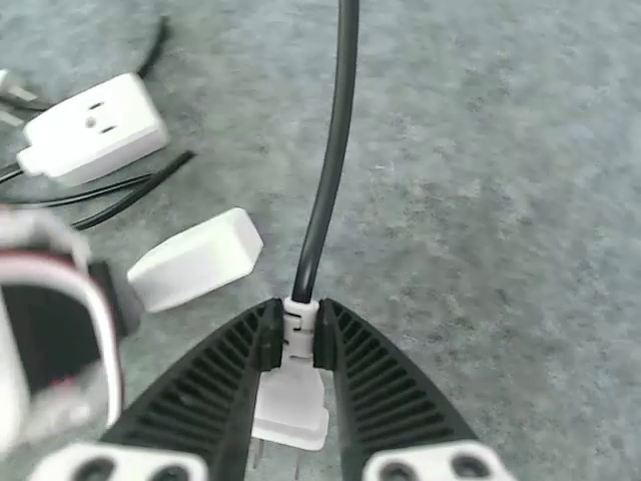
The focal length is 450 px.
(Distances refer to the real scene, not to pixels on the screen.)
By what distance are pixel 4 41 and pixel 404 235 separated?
0.217 m

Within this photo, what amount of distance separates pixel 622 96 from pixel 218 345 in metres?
0.213

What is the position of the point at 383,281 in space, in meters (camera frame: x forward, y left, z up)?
(0.198, -0.023, -0.018)

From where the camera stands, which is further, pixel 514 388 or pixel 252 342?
pixel 514 388

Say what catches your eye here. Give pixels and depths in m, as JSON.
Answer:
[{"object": "white two-prong plug", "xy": [291, 396], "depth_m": 0.125}]

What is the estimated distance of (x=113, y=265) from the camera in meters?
0.201

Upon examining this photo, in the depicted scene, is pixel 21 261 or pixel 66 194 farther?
pixel 66 194

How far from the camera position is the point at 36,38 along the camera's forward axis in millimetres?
220

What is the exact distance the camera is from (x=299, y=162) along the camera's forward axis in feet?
0.681

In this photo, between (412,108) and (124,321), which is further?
(412,108)

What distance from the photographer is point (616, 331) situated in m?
0.194

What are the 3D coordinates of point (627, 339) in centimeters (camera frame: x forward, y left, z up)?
(19.4, -12.7, -4.2)

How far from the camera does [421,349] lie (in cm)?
19.4

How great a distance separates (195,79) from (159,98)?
0.019 metres

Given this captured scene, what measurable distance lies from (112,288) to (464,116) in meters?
0.164

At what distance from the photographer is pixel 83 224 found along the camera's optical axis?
0.203 meters

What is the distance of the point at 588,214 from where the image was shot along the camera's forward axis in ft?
0.662

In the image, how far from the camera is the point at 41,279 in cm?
10.2
